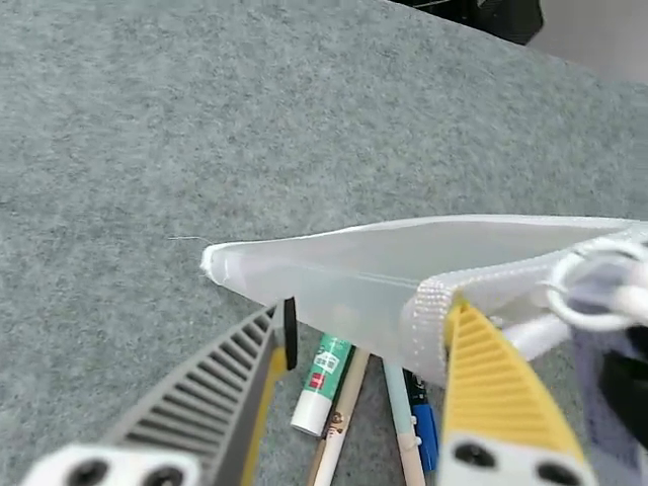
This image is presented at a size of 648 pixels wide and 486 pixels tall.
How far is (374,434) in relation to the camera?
0.295 meters

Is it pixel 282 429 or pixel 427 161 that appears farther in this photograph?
pixel 427 161

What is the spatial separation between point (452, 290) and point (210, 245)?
8.18 inches

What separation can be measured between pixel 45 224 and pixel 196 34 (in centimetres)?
18.5

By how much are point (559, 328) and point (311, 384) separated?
0.180 metres

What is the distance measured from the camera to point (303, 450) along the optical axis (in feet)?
0.913

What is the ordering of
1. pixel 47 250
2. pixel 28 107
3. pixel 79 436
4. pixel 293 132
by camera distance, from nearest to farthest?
pixel 79 436
pixel 47 250
pixel 28 107
pixel 293 132

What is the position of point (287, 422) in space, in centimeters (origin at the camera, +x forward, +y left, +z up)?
(28.1, 1.6, -11.3)

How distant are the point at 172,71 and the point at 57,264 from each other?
0.163m

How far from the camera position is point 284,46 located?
1.259 ft

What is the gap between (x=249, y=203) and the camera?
0.324 metres

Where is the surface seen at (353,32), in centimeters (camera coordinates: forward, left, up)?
(41.4, -3.7, 18.3)

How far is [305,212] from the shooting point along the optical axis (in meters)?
0.335

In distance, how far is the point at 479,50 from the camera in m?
0.457

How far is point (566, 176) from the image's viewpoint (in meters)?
0.433

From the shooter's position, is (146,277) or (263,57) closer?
(146,277)

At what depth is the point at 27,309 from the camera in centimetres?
26.0
